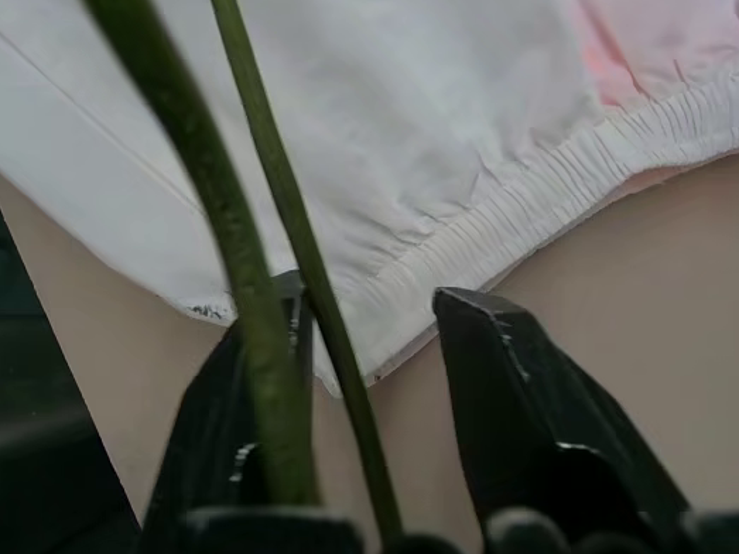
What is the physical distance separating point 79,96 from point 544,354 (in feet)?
0.549

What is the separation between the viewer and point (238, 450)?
0.060 meters

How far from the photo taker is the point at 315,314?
0.111 metres

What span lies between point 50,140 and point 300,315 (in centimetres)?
13.3

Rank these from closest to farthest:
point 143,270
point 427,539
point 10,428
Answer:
point 427,539 → point 143,270 → point 10,428

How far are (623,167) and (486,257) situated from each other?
4.2cm

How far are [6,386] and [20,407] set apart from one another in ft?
0.052

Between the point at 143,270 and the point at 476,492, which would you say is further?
the point at 143,270

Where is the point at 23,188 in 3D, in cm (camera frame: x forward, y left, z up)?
(16.1, 10.5, 2.7)

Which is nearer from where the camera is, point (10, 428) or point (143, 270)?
point (143, 270)

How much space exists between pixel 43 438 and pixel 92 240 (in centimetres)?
24.6

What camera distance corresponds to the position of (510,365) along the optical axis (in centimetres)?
6.9

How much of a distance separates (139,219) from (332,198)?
0.179 ft

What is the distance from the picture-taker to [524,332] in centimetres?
7.4

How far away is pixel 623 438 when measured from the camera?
6.4 centimetres

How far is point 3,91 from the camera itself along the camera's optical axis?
170mm

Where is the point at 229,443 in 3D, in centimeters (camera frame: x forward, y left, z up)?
(6.0, 1.5, -1.8)

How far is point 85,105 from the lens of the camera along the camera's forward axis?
0.171 meters

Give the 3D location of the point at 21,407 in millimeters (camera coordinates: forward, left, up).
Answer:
(325, 209, -79)

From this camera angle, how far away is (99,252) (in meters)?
0.152

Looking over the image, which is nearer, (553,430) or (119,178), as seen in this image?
(553,430)

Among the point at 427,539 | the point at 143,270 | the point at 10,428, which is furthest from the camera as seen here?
the point at 10,428

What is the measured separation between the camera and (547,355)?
71mm
